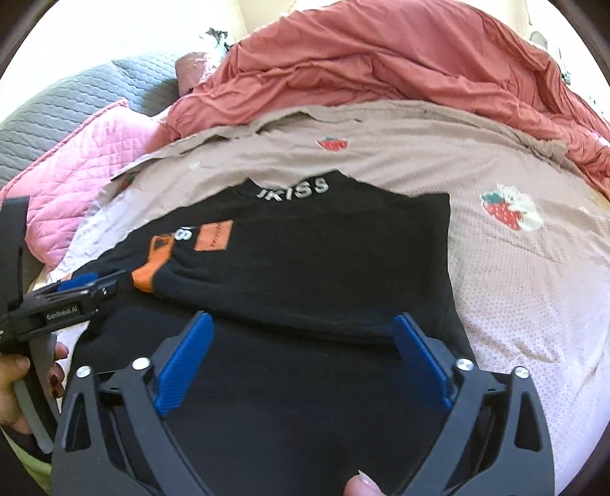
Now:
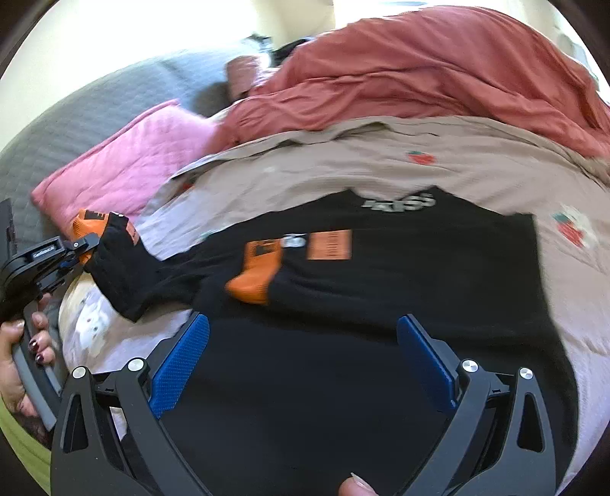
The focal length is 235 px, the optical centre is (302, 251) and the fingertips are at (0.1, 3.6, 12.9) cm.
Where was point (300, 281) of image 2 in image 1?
[181, 272]
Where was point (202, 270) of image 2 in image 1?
[117, 264]
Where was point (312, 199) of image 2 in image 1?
[215, 192]
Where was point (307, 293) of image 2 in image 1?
[183, 282]
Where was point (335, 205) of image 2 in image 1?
[230, 197]
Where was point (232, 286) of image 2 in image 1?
[133, 277]
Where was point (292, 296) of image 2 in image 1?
[170, 285]
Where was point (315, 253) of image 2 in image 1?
[200, 245]
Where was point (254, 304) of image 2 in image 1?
[148, 293]
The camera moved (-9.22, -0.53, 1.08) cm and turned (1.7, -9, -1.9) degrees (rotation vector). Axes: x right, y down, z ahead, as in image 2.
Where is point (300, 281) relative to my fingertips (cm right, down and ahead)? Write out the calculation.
Same point in image 1: (181, 272)
Lens distortion: too large to triangulate
Estimated depth ≈ 23.2 cm
Right of the camera = (x - centre x) × depth / focal length = (300 - 302) × 23.2 / 235 = -0.2 cm
Down from the camera = (y - centre y) × depth / focal length = (281 - 251) × 23.2 / 235 = 3.0 cm
From the fingertips = (right, down, depth) - fingertips = (-0.2, 3.0, 23.2) - (0.1, 3.6, 12.9) = (-0.3, -0.6, 10.3) cm
Between the fingers? no
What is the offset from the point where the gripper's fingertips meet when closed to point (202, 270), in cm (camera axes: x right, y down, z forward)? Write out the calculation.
Same point in image 1: (117, 264)
Lens distortion: too large to triangulate
Estimated depth ≈ 28.5 cm
Right of the camera ≈ -13.1 cm
Down from the camera ≈ 2.5 cm
From the fingertips = (right, down, depth) - fingertips = (-13.1, 2.5, 28.5) - (0.1, 3.6, 12.9) = (-13.2, -1.1, 15.6) cm
Between the fingers? no
